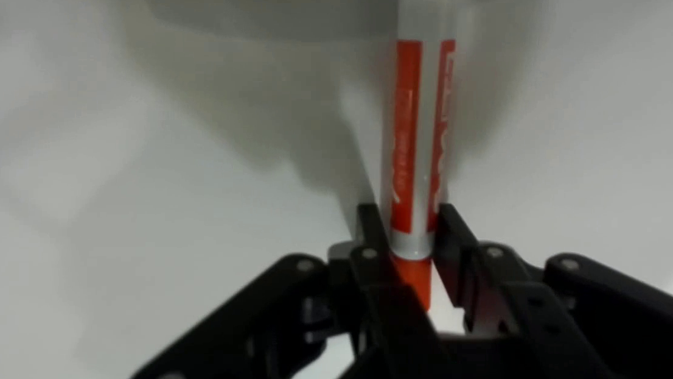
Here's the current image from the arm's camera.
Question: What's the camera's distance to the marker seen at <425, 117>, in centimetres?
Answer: 14.2 centimetres or so.

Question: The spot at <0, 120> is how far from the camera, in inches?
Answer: Its depth is about 5.7 inches.

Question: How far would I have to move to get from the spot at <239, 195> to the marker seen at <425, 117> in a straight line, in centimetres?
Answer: 7.1 centimetres

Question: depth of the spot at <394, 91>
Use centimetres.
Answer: I'd say 15.3 centimetres.

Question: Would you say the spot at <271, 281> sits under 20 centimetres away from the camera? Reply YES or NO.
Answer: YES.

